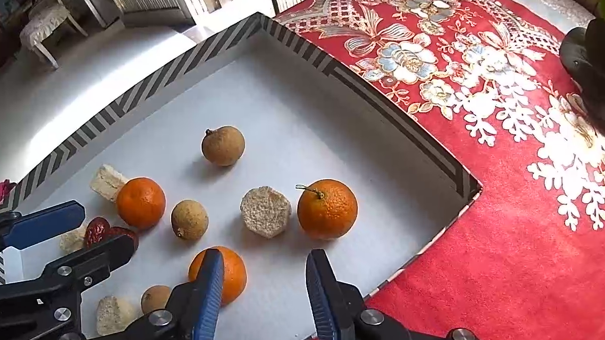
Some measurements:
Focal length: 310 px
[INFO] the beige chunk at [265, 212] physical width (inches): 1.2
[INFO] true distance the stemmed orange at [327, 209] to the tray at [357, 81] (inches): 3.5
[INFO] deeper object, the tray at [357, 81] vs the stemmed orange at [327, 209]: tray
